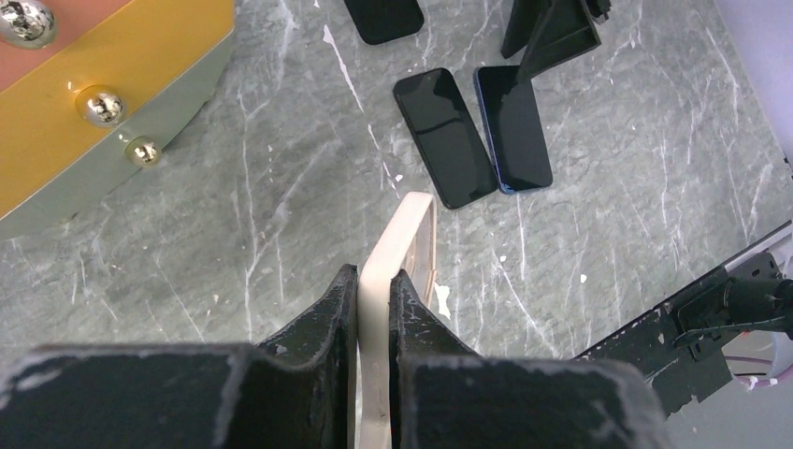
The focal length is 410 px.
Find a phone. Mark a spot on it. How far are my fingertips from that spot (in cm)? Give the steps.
Where the fingertips would meet: pixel (378, 274), depth ≈ 14.9 cm
Phone: pixel (427, 95), depth ≈ 42.9 cm
Forward = object depth - fingertip depth = 42.9 - 14.9 = 28.0 cm
Right of the fingertips ≈ 4.1 cm
Down from the fingertips ≈ -15.7 cm
Straight-line distance = sqrt(forward^2 + right^2 + down^2) = sqrt(28.0^2 + 4.1^2 + (-15.7)^2) = 32.4 cm
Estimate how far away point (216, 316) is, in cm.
34.7
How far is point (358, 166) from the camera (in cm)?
40.3
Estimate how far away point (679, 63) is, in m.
0.565
